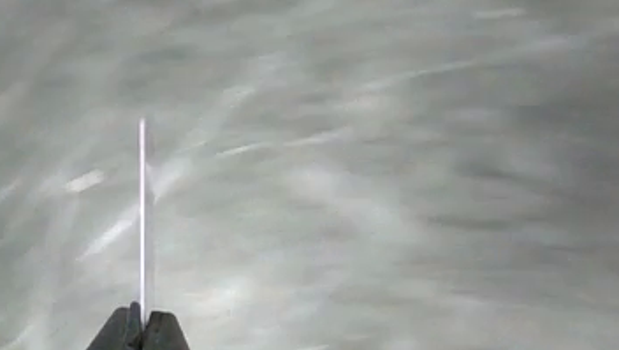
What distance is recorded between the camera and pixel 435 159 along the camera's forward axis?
28.3 cm

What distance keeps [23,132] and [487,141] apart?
193 millimetres

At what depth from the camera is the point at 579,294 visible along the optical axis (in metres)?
0.273

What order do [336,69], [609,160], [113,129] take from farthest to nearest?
[113,129], [336,69], [609,160]

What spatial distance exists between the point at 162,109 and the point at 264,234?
0.066 metres

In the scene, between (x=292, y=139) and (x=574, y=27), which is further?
(x=292, y=139)

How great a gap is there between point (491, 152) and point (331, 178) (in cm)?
5.6

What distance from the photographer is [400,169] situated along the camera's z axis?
286 mm

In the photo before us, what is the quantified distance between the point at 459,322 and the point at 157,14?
0.166 metres

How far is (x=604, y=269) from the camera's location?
271 mm

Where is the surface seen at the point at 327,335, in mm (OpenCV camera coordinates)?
(6, 61, 295)

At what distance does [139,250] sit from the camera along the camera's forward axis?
31.3 centimetres

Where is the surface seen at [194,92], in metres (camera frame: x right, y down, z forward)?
(-0.047, -0.033, 0.305)

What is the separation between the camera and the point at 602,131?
27.0 cm

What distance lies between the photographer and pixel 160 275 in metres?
0.311

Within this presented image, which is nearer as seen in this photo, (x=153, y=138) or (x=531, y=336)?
(x=531, y=336)

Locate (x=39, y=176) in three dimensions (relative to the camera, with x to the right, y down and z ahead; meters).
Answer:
(-0.120, 0.000, 0.325)

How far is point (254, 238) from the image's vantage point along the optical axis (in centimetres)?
30.1

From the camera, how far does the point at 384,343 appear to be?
290 millimetres

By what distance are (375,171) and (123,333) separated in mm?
177

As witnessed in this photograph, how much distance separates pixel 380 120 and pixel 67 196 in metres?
0.137

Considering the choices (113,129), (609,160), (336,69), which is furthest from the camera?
(113,129)

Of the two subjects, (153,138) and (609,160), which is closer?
(609,160)
